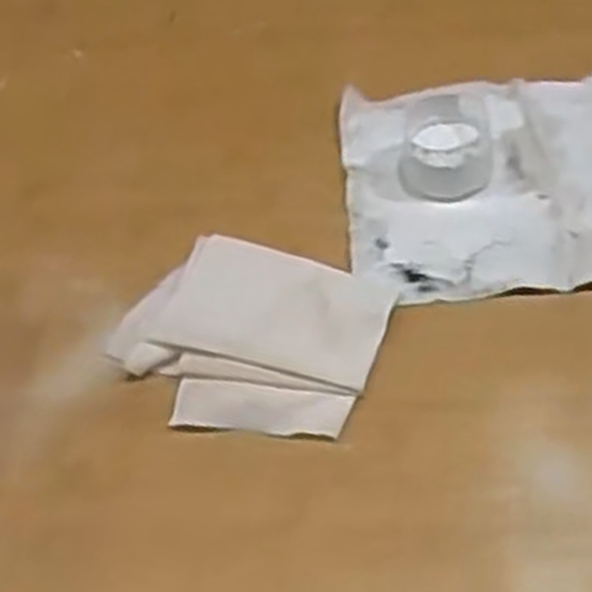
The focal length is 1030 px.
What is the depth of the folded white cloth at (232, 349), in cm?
63.3
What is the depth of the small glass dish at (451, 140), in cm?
72.7
